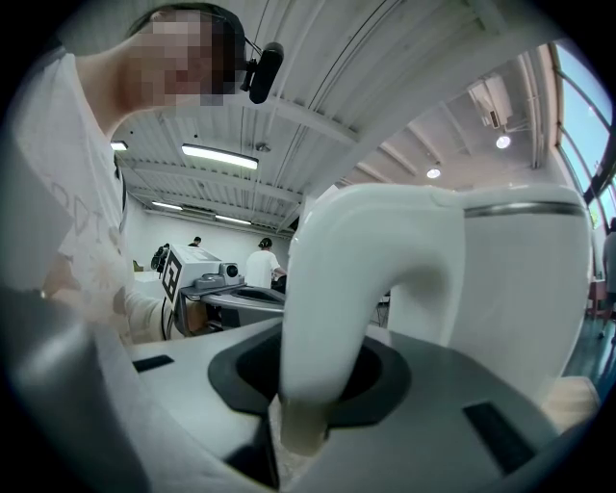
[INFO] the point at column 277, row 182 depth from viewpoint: 284.1 centimetres
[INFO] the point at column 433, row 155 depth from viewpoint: 407.3 centimetres
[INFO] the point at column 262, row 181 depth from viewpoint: 284.8 centimetres
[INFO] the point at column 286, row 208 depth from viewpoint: 405.6 centimetres
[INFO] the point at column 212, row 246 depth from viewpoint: 441.2 centimetres
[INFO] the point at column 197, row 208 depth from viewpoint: 415.2 centimetres
